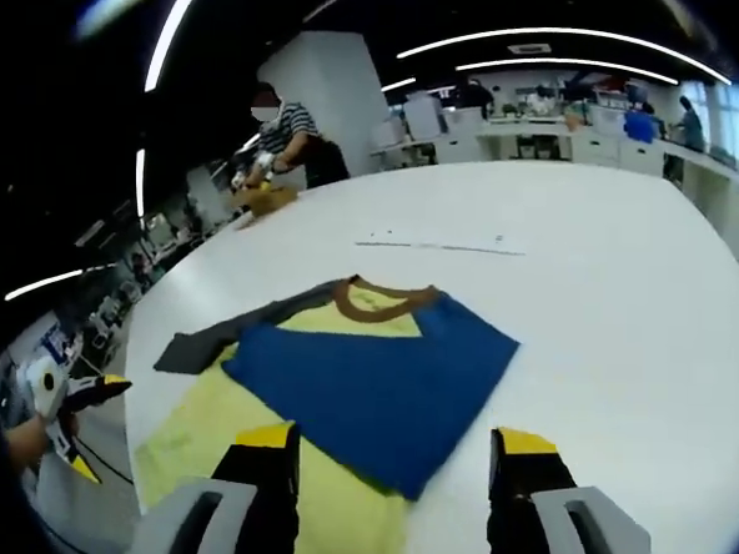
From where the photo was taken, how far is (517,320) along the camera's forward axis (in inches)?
8.56

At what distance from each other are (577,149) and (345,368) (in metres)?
2.185

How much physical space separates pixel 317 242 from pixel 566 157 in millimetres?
4374

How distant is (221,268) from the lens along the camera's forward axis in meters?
0.740

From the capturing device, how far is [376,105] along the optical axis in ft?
9.568

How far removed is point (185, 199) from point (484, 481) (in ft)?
17.990

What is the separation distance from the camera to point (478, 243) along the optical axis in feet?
1.158

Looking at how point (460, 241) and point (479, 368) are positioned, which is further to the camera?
point (460, 241)

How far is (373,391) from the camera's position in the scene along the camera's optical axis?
0.200m

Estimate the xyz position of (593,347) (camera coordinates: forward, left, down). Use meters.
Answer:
(0.153, -0.182, 0.052)

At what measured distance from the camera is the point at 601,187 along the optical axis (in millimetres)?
400

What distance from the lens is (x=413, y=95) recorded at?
6.593 feet

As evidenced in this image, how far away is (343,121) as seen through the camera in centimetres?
257.2

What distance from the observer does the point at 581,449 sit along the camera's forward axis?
97 mm

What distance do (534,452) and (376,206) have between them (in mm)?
642

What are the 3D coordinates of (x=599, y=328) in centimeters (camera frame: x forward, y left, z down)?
(16.3, -20.0, 3.9)

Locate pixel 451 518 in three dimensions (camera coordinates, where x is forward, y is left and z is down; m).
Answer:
(0.101, -0.045, 0.140)

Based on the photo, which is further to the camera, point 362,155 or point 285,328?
point 362,155

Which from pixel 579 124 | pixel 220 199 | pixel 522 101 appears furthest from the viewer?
pixel 220 199

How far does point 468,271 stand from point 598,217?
0.886 ft

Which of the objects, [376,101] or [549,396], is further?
[376,101]

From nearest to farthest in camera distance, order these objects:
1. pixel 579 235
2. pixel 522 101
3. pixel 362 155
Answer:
pixel 579 235 < pixel 362 155 < pixel 522 101

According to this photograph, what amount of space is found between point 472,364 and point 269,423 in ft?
0.616
